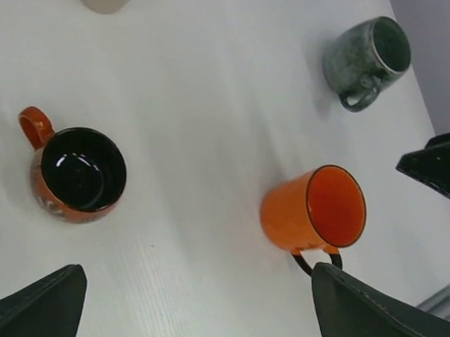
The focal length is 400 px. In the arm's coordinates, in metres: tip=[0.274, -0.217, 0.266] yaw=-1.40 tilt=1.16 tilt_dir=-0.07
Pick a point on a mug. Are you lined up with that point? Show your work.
Mug: pixel (79, 165)
Going straight down, the gripper lands at: (74, 298)
Gap right in the image ≈ -0.006 m
Gap up in the image ≈ 0.122 m
Image right, in the arm's axes = (cos(yaw), sin(yaw)) = (cos(-1.40), sin(-1.40)) = (0.170, -0.985)
Image up, in the arm's axes = (-sin(yaw), cos(yaw)) = (0.985, 0.170)
Move = gap right × image right + gap up × image up = -0.006 × (0.170, -0.985) + 0.122 × (0.985, 0.170) = (0.119, 0.027) m
Goal = tip + move = (0.274, -0.217) + (0.119, 0.027) = (0.393, -0.190) m
Length of the move = √(0.119² + 0.027²) = 0.122 m
Lined up (within 0.02 m)? 0.122 ≥ 0.02, so no
